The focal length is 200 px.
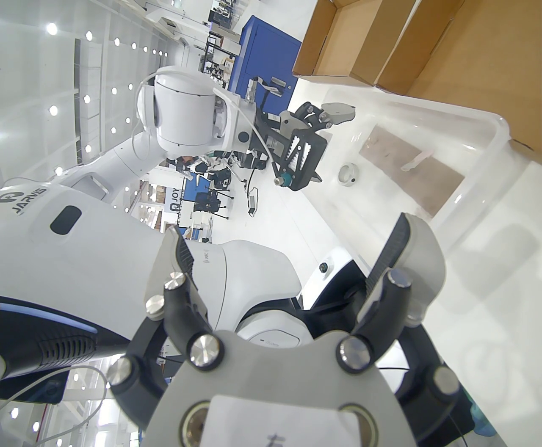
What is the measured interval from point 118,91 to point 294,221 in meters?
6.068

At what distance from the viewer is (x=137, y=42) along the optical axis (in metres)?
4.899

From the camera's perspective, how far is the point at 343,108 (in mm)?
294

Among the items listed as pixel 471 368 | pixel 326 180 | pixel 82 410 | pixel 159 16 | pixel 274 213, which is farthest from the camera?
pixel 159 16

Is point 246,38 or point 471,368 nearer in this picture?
point 471,368

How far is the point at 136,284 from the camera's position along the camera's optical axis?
0.986 feet

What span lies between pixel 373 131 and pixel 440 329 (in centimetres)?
33.5

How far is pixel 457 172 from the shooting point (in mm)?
255

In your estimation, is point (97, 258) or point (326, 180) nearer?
point (97, 258)

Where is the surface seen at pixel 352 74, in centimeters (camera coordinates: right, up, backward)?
(14.1, 26.2, -37.4)

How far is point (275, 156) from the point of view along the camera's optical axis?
0.271 m

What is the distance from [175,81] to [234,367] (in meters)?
0.291

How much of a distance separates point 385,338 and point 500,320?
0.251 m

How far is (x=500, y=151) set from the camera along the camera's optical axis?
15.8 centimetres

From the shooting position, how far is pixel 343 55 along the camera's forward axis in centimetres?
50.0

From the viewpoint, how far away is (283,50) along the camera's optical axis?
1249mm

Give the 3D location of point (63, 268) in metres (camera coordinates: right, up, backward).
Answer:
(-0.283, -0.072, -0.240)

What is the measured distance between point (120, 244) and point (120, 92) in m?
6.737

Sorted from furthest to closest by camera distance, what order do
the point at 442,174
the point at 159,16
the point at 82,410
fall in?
the point at 159,16
the point at 82,410
the point at 442,174

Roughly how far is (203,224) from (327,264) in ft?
11.417

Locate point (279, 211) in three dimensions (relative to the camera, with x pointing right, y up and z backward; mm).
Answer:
(24, 29, -2143)

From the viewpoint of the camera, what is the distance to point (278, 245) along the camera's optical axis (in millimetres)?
1994

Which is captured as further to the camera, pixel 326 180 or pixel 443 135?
pixel 326 180
